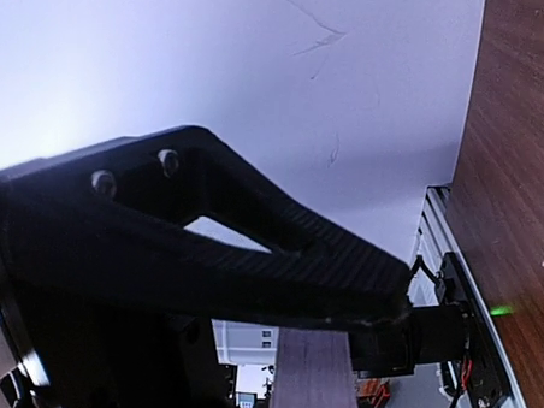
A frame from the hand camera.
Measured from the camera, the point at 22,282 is 78 mm away.
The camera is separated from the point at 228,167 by 103 mm.
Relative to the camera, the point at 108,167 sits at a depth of 88 mm.
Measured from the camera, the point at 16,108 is 520 mm away.
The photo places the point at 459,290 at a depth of 411 mm.
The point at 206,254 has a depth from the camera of 73 mm.
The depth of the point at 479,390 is 337 mm.
